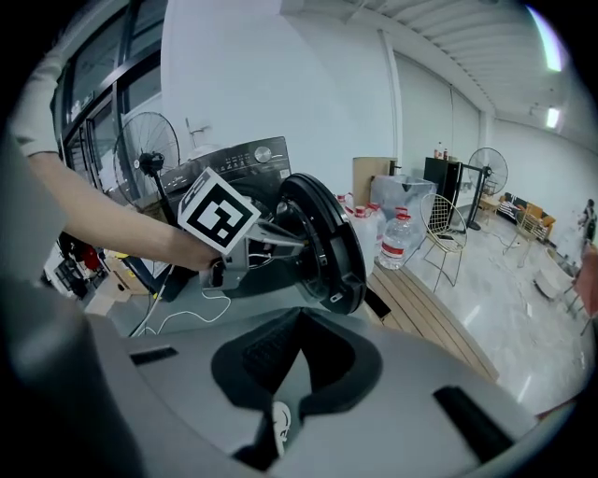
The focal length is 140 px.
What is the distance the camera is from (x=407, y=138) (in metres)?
1.396

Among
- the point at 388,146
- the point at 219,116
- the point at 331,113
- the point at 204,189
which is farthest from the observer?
the point at 388,146

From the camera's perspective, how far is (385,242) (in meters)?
1.128

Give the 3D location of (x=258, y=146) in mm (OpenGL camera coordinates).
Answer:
(-174, 374, -501)

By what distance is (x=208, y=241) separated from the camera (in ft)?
0.410

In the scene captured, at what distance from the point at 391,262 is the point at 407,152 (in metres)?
1.593

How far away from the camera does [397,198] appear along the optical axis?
1094mm

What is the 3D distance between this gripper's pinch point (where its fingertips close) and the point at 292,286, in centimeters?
88.4

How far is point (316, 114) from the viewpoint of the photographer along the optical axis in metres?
1.051

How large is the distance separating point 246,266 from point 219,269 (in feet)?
0.149

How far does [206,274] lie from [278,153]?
1.780ft

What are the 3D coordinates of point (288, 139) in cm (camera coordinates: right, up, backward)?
(-11.8, 89.9, -113.0)

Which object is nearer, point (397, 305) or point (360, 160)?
point (397, 305)

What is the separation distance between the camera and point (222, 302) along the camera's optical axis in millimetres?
891

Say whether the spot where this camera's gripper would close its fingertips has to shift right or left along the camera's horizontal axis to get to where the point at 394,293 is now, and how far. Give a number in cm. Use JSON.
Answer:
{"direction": "right", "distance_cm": 69.5}

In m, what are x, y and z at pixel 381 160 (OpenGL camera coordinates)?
(0.915, 0.891, -1.362)

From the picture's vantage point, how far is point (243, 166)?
52.3cm

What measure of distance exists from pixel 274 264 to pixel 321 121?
1325 mm

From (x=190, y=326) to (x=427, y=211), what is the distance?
7.400 feet

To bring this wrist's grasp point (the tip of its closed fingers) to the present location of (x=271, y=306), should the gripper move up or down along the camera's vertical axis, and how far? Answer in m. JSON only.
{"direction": "down", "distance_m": 0.386}

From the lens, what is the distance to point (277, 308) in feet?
2.707

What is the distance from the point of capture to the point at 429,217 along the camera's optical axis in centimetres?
119.6

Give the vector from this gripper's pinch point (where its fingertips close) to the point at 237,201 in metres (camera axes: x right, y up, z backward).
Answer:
(-0.055, 0.089, -0.023)

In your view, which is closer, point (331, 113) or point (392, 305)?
point (392, 305)

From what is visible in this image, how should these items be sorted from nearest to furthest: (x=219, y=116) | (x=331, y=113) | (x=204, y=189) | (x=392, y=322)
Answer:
1. (x=204, y=189)
2. (x=392, y=322)
3. (x=219, y=116)
4. (x=331, y=113)

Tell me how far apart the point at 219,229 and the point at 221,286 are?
3.92 inches

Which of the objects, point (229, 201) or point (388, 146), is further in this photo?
point (388, 146)
